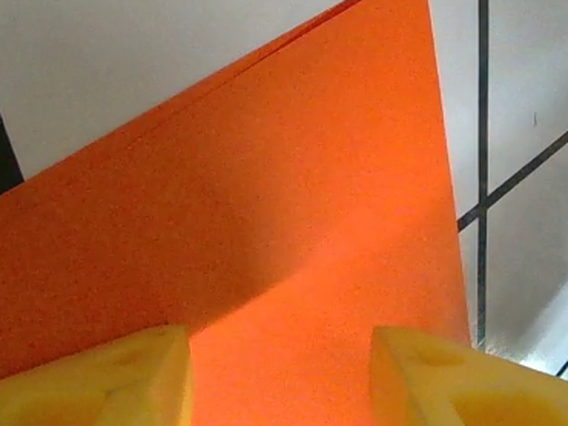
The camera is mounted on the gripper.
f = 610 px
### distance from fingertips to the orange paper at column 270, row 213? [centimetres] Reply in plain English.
roughly 2 cm

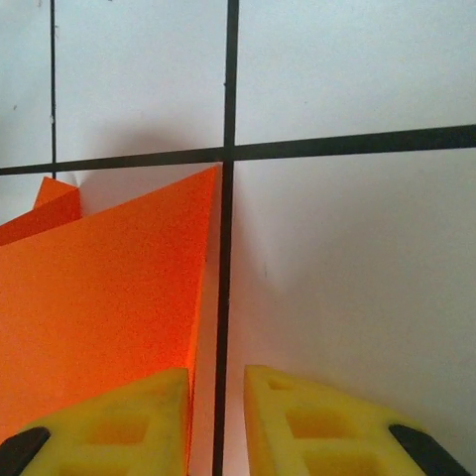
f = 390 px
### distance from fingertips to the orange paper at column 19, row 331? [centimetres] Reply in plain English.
roughly 6 cm

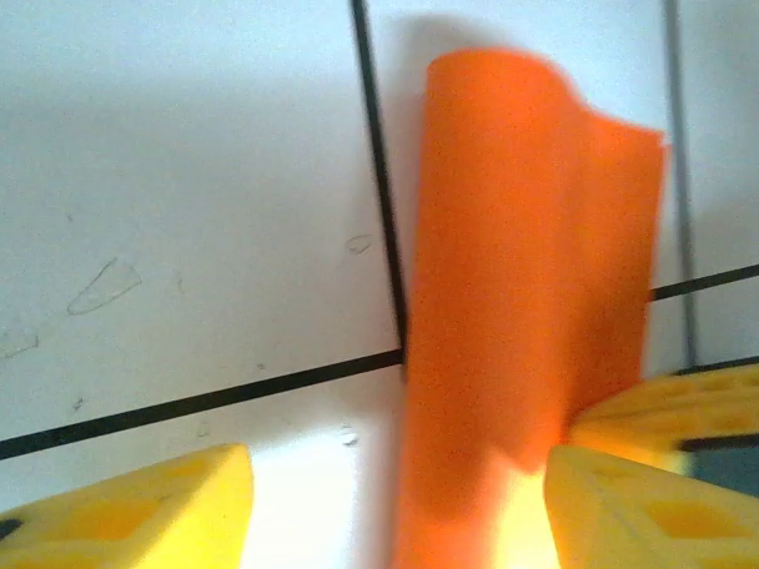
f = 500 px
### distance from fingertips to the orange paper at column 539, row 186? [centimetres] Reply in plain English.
roughly 7 cm

